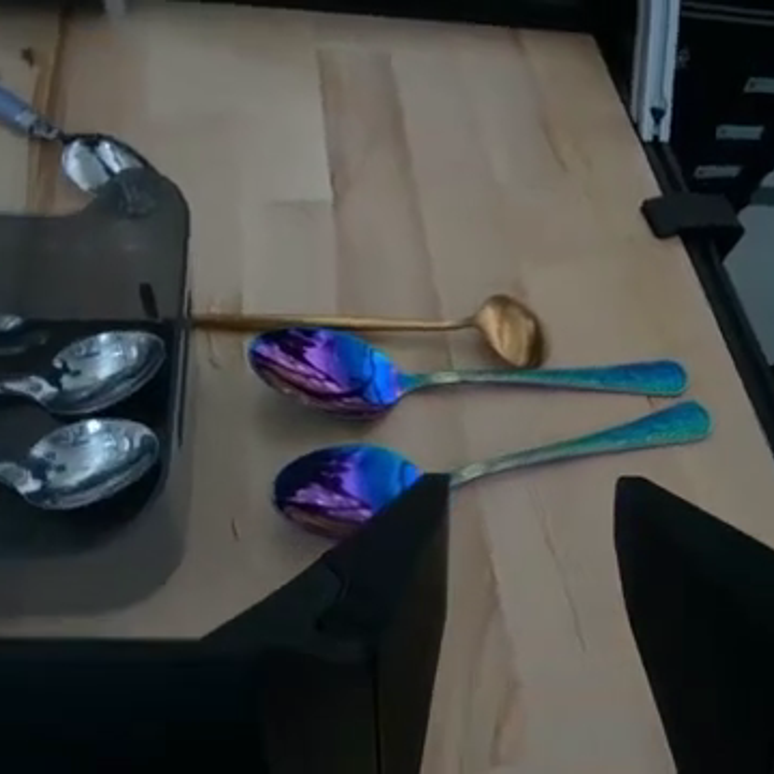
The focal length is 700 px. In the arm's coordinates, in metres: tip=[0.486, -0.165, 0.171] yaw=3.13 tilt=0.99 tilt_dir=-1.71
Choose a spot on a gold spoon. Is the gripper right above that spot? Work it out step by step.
Gold spoon: pixel (506, 321)
Where the gripper would land: (416, 724)
Gap right in the image ≈ 0.030 m
Gap up in the image ≈ 0.171 m
Image right, in the arm's axes = (cos(yaw), sin(yaw)) = (cos(3.13), sin(3.13)) = (-1.000, 0.012)
Image up, in the arm's axes = (-sin(yaw), cos(yaw)) = (-0.012, -1.000)
Move = gap right · image right + gap up · image up = 0.030 · (-1.000, 0.012) + 0.171 · (-0.012, -1.000) = (-0.032, -0.171) m
Target = tip + move = (0.486, -0.165) + (-0.032, -0.171) = (0.454, -0.336) m
Length of the move = √((-0.032)² + (-0.171)²) = 0.174 m
Lined up (within 0.02 m)? 0.174 ≥ 0.02, so no
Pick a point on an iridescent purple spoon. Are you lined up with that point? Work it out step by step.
Iridescent purple spoon: pixel (319, 364)
Where the gripper would land: (416, 724)
Gap right in the image ≈ -0.049 m
Gap up in the image ≈ 0.123 m
Image right, in the arm's axes = (cos(yaw), sin(yaw)) = (cos(3.13), sin(3.13)) = (-1.000, 0.012)
Image up, in the arm's axes = (-sin(yaw), cos(yaw)) = (-0.012, -1.000)
Move = gap right · image right + gap up · image up = -0.049 · (-1.000, 0.012) + 0.123 · (-0.012, -1.000) = (0.048, -0.124) m
Target = tip + move = (0.486, -0.165) + (0.048, -0.124) = (0.534, -0.289) m
Length of the move = √(0.048² + (-0.124)²) = 0.133 m
Lined up (within 0.02 m)? 0.133 ≥ 0.02, so no
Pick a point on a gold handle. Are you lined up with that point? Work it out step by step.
Gold handle: pixel (209, 321)
Where the gripper would land: (416, 724)
Gap right in the image ≈ -0.101 m
Gap up in the image ≈ 0.154 m
Image right, in the arm's axes = (cos(yaw), sin(yaw)) = (cos(3.13), sin(3.13)) = (-1.000, 0.012)
Image up, in the arm's axes = (-sin(yaw), cos(yaw)) = (-0.012, -1.000)
Move = gap right · image right + gap up · image up = -0.101 · (-1.000, 0.012) + 0.154 · (-0.012, -1.000) = (0.099, -0.155) m
Target = tip + move = (0.486, -0.165) + (0.099, -0.155) = (0.585, -0.320) m
Length of the move = √(0.099² + (-0.155)²) = 0.184 m
Lined up (within 0.02 m)? 0.184 ≥ 0.02, so no
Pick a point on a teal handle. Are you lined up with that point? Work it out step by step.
Teal handle: pixel (678, 426)
Where the gripper would land: (416, 724)
Gap right in the image ≈ 0.115 m
Gap up in the image ≈ 0.131 m
Image right, in the arm's axes = (cos(yaw), sin(yaw)) = (cos(3.13), sin(3.13)) = (-1.000, 0.012)
Image up, in the arm's axes = (-sin(yaw), cos(yaw)) = (-0.012, -1.000)
Move = gap right · image right + gap up · image up = 0.115 · (-1.000, 0.012) + 0.131 · (-0.012, -1.000) = (-0.117, -0.130) m
Target = tip + move = (0.486, -0.165) + (-0.117, -0.130) = (0.369, -0.295) m
Length of the move = √((-0.117)² + (-0.130)²) = 0.175 m
Lined up (within 0.02 m)? 0.175 ≥ 0.02, so no
